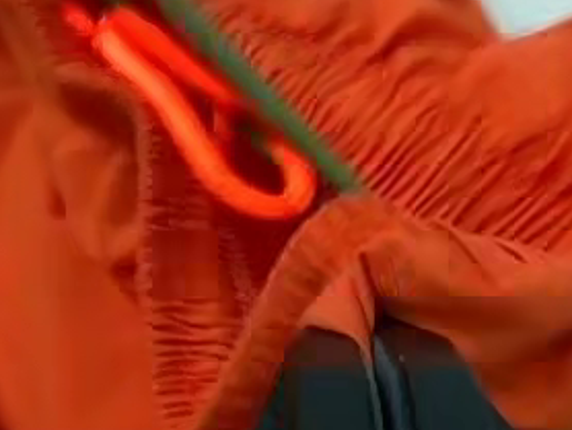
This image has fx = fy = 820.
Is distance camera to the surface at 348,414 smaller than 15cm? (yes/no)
yes
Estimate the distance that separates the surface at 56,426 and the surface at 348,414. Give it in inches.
about 4.7in
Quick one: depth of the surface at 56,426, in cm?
about 17.3cm
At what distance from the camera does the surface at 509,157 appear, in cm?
about 16.2cm
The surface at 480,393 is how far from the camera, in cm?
about 7.3cm
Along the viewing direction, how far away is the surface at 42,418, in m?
about 0.174m
